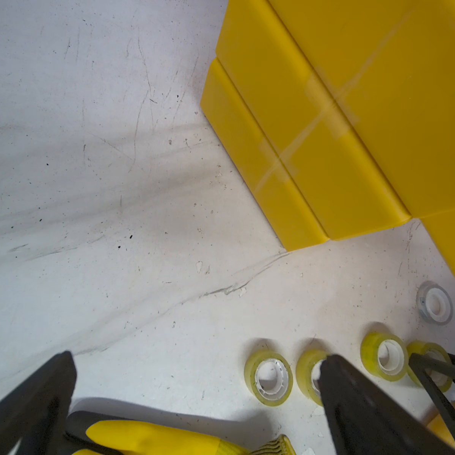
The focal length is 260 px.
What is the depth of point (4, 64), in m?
0.291
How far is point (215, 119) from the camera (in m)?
0.302
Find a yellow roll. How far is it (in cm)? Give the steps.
Position in the image: (385, 357)
Endpoints: (360, 354), (407, 359)
Apparent span = √((407 - 360)² + (359 - 354)²) = 47 px
Physical span ≈ 5.0 cm
Distance from the camera = focal length × physical span / apparent span = 260 × 5.0 / 47 = 27.7 cm
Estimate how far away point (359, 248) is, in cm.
32.9
